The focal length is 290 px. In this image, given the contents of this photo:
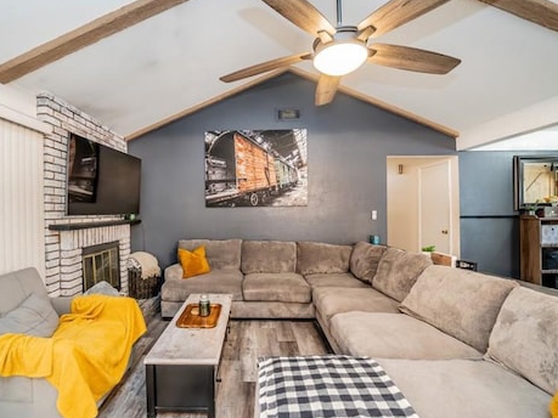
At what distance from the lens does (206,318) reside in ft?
7.36

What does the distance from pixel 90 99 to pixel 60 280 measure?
1790mm

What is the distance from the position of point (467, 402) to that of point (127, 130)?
4.25 metres

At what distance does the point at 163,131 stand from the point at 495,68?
389cm

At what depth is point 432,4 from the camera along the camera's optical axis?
154cm

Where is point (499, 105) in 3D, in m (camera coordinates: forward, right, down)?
(3.40, 2.32, -1.11)

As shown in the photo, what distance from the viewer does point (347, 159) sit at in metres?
4.43

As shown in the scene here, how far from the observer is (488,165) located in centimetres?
456

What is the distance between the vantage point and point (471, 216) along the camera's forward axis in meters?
4.52

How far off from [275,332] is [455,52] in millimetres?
3143

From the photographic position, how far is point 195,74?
3.17 meters

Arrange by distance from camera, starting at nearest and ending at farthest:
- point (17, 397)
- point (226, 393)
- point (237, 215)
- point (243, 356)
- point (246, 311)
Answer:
point (17, 397) < point (226, 393) < point (243, 356) < point (246, 311) < point (237, 215)

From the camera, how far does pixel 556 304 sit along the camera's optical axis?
159 cm

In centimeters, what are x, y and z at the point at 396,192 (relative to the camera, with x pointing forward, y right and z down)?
(591, 222, -32)

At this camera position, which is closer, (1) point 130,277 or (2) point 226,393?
(2) point 226,393

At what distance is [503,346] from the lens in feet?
5.51

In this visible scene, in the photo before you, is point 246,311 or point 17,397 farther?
point 246,311

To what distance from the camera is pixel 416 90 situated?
12.1ft

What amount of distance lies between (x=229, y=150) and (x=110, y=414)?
3275 millimetres

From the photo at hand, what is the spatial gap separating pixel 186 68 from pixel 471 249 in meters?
4.50

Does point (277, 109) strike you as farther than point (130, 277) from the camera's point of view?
Yes

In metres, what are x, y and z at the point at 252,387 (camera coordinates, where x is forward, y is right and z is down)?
(2.11, -0.21, 1.29)

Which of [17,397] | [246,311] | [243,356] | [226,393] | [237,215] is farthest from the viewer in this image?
[237,215]
